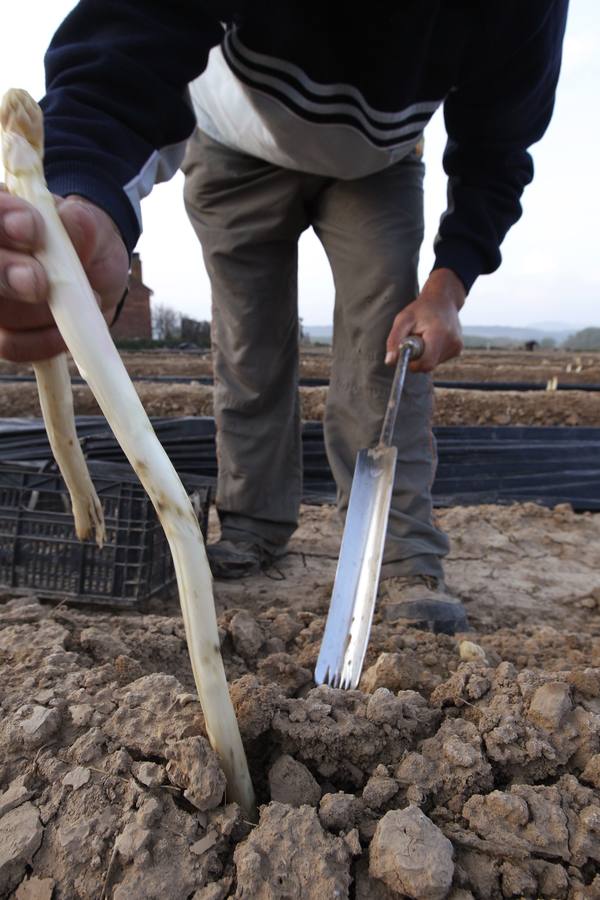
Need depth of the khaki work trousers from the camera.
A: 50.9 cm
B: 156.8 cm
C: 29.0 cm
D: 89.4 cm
B
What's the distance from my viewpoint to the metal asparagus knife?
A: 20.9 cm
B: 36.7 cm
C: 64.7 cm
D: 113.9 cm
D
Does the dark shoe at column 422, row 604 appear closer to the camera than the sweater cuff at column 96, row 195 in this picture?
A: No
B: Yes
A
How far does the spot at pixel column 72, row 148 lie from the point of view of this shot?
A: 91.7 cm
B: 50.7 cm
A
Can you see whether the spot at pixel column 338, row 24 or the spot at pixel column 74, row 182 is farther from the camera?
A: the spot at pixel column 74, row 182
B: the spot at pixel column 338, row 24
B
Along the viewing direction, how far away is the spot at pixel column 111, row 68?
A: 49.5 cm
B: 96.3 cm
B
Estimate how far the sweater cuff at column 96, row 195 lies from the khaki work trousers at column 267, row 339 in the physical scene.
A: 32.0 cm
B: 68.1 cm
B
